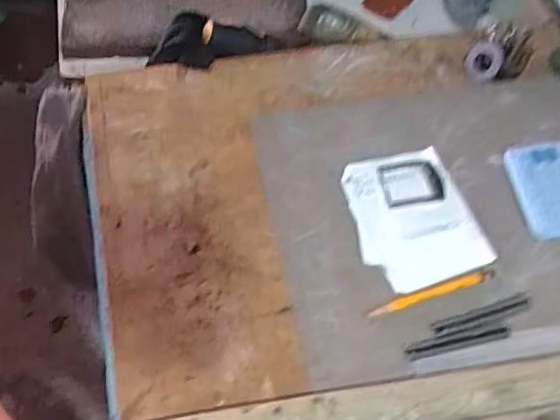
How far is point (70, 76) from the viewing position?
2.257 feet

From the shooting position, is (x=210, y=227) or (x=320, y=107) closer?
(x=210, y=227)

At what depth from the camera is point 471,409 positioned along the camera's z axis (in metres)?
0.490

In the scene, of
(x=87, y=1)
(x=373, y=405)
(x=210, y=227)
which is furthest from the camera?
(x=87, y=1)

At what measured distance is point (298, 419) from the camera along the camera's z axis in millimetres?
470

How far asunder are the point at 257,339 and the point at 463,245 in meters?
0.206

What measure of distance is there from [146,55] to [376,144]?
0.275m

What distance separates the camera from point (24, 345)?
1.291m

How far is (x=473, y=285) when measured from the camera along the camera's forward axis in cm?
56.3

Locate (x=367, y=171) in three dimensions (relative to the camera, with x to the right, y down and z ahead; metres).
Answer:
(0.082, -0.036, 0.614)

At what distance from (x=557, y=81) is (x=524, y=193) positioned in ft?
0.510

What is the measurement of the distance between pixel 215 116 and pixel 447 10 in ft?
1.095

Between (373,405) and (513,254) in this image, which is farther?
(513,254)

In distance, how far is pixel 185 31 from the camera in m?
0.665

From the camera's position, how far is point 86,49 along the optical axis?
2.335ft

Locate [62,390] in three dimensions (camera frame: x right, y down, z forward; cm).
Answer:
(-45.5, 37.7, 126.0)

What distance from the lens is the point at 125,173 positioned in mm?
601

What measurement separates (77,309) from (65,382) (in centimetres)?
17.3

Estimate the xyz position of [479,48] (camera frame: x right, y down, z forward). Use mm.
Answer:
(203, -166, 684)

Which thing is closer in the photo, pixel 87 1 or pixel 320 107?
pixel 320 107

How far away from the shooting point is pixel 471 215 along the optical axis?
605 millimetres

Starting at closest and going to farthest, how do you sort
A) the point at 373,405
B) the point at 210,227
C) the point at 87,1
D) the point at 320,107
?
the point at 373,405
the point at 210,227
the point at 320,107
the point at 87,1

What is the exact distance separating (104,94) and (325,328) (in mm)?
332
